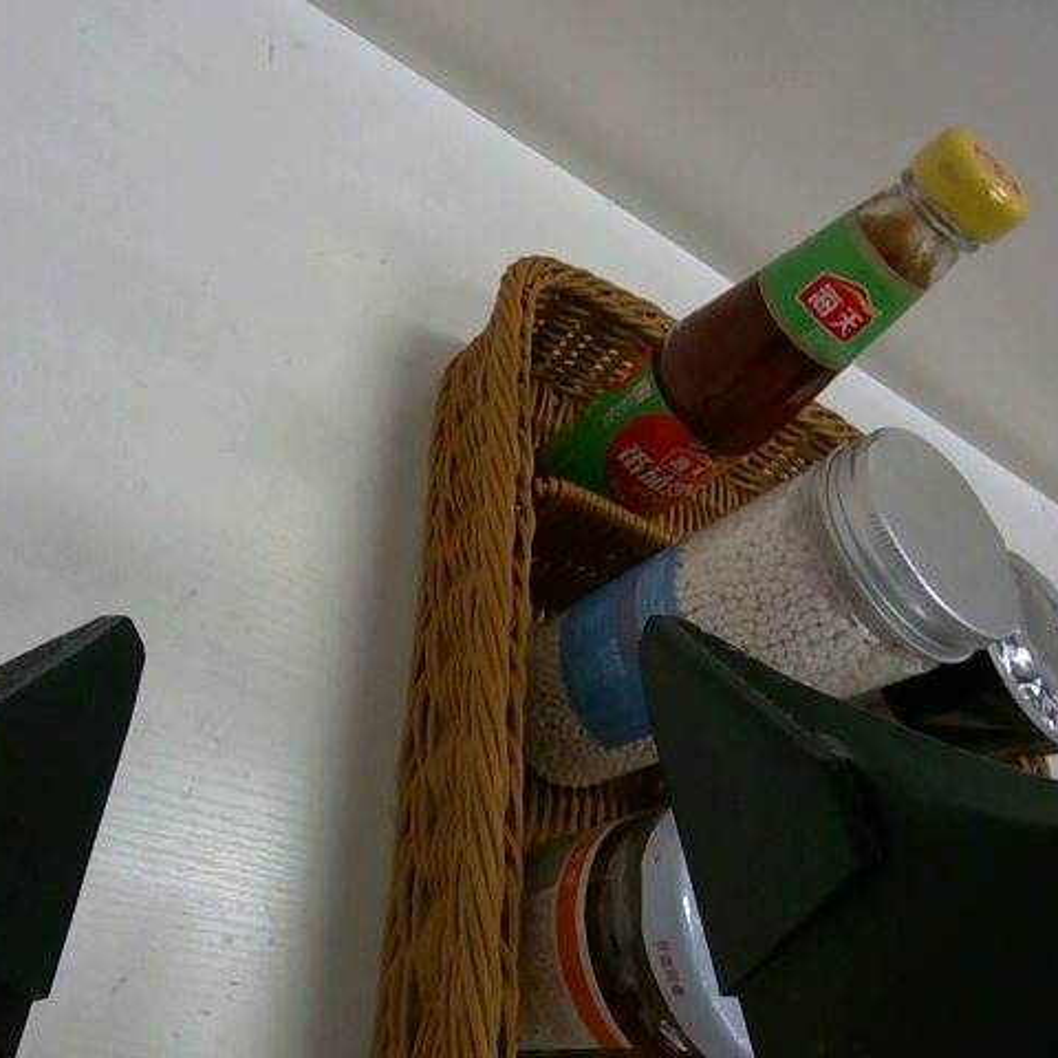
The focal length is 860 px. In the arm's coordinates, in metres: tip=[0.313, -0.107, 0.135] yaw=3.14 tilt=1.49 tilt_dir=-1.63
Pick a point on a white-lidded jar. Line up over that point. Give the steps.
White-lidded jar: pixel (858, 578)
Where the gripper would land: (165, 813)
Offset right in the image ~ 0.107 m
Offset up in the image ~ 0.031 m
Image right, in the arm's axes = (cos(yaw), sin(yaw)) = (cos(3.14), sin(3.14)) = (-1.000, 0.002)
Image up, in the arm's axes = (-sin(yaw), cos(yaw)) = (-0.002, -1.000)
Move = offset right * image right + offset up * image up = 0.107 * (-1.000, 0.002) + 0.031 * (-0.002, -1.000) = (-0.107, -0.031) m
Goal = tip + move = (0.313, -0.107) + (-0.107, -0.031) = (0.206, -0.138) m
Distance to move = sqrt((-0.107)**2 + (-0.031)**2) = 0.111 m
Lined up already (within 0.02 m)? 0.111 >= 0.02, so no
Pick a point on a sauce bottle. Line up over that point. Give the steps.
Sauce bottle: pixel (746, 362)
Where the gripper would land: (165, 813)
Offset right in the image ~ 0.128 m
Offset up in the image ~ 0.131 m
Image right, in the arm's axes = (cos(yaw), sin(yaw)) = (cos(3.14), sin(3.14)) = (-1.000, 0.002)
Image up, in the arm's axes = (-sin(yaw), cos(yaw)) = (-0.002, -1.000)
Move = offset right * image right + offset up * image up = 0.128 * (-1.000, 0.002) + 0.131 * (-0.002, -1.000) = (-0.128, -0.131) m
Goal = tip + move = (0.313, -0.107) + (-0.128, -0.131) = (0.185, -0.238) m
Distance to move = sqrt((-0.128)**2 + (-0.131)**2) = 0.183 m
Lined up already (within 0.02 m)? 0.183 >= 0.02, so no
